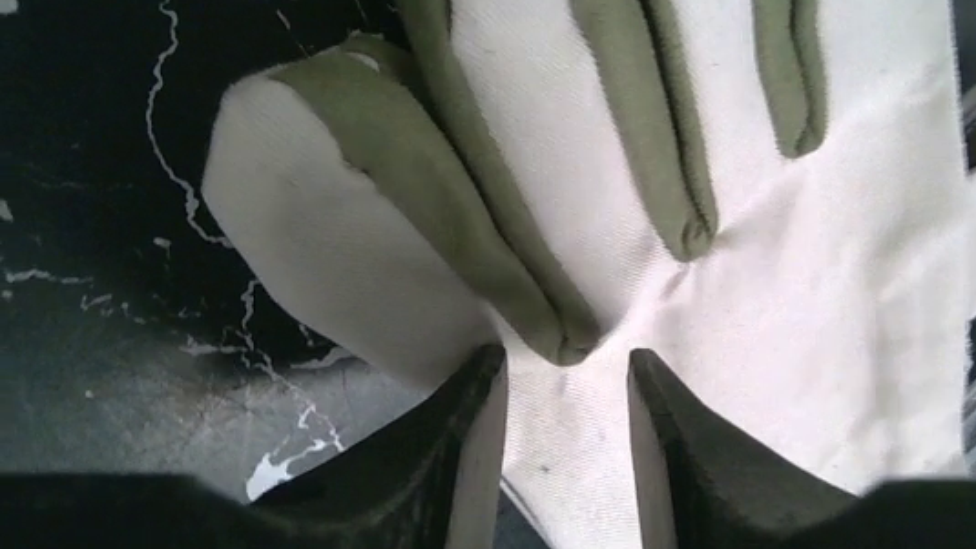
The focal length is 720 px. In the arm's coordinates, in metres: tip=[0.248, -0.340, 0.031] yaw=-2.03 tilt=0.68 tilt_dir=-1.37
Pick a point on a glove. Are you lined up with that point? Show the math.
Glove: at (821, 248)
Where the gripper would land if it went straight down: (566, 362)
Gap right in the image ≈ 0.069 m
Gap up in the image ≈ 0.011 m
Image right, in the arm's axes = (cos(yaw), sin(yaw)) = (cos(-2.03), sin(-2.03)) = (-0.443, -0.896)
Image up, in the arm's axes = (-sin(yaw), cos(yaw)) = (0.896, -0.443)
Move = gap right * image right + gap up * image up = 0.069 * (-0.443, -0.896) + 0.011 * (0.896, -0.443) = (-0.021, -0.067) m
New position = tip + move = (0.248, -0.340) + (-0.021, -0.067) = (0.227, -0.407) m
Distance to move = sqrt((-0.021)^2 + (-0.067)^2) = 0.070 m
Lined up (within 0.02 m)? 0.070 >= 0.02, so no
